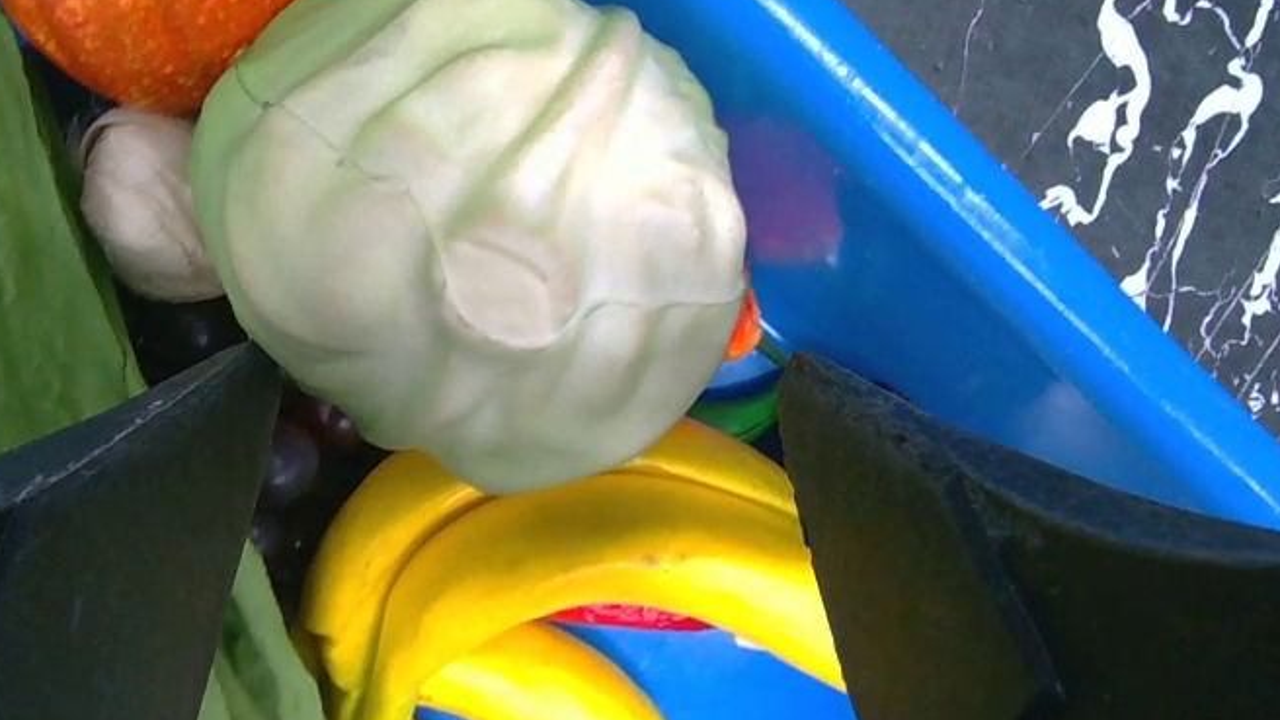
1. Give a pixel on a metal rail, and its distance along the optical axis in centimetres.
I can't find the metal rail in this picture.
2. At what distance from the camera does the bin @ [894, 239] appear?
Roughly 15.8 centimeters from the viewpoint.
